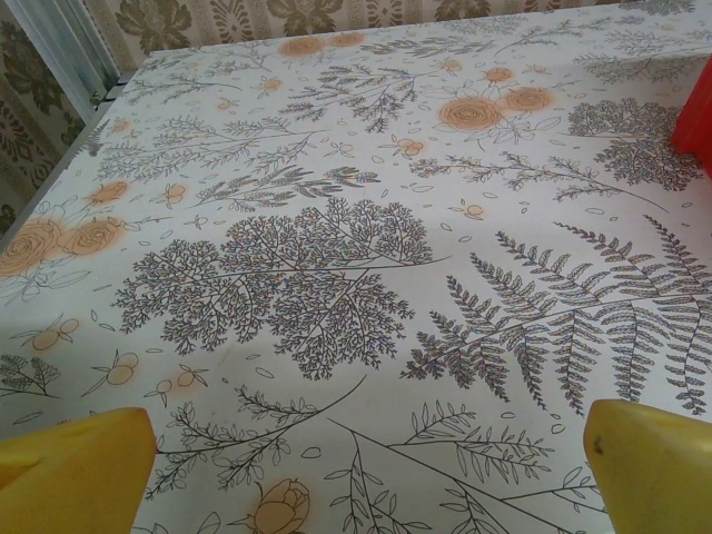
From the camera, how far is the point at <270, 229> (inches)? 9.2 inches
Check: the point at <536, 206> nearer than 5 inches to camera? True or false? false
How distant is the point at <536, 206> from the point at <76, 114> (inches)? 16.9 inches
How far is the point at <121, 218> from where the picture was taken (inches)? 10.0 inches
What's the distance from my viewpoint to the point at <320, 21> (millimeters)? 400 millimeters
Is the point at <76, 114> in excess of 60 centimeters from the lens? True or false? false
